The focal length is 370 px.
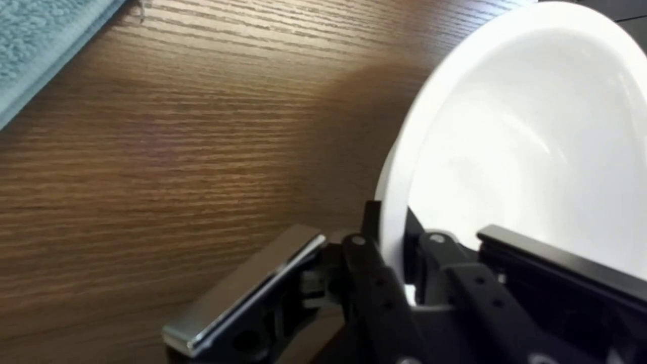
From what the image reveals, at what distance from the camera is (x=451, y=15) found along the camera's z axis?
222mm

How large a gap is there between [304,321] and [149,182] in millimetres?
95

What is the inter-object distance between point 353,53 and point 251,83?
0.192 ft

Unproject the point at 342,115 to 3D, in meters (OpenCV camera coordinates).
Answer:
(0.009, -0.037, 0.200)

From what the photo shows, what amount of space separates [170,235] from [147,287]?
0.026m

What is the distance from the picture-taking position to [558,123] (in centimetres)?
20.5

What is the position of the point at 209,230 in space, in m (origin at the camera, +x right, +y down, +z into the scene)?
(-0.055, 0.023, 0.178)

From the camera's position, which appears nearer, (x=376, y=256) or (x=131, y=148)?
(x=376, y=256)

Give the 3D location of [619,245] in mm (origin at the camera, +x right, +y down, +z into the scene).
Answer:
(167, 35, 211)

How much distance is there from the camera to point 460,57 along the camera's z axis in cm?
13.7

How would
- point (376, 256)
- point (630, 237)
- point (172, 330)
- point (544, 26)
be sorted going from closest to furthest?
point (172, 330), point (376, 256), point (544, 26), point (630, 237)

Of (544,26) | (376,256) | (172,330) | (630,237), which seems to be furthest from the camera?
(630,237)

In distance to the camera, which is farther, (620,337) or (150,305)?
(150,305)

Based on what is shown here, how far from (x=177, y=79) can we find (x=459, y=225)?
0.167 metres

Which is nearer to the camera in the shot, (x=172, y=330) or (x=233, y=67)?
(x=172, y=330)

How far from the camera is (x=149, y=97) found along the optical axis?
15.8 cm

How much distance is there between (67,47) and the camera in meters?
0.133

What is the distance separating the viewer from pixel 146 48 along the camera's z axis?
0.508ft

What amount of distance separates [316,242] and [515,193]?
0.153 m

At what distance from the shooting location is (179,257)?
0.569ft

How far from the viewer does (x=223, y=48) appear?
0.552 feet

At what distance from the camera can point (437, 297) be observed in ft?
0.365

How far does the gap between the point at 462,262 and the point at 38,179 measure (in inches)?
6.29
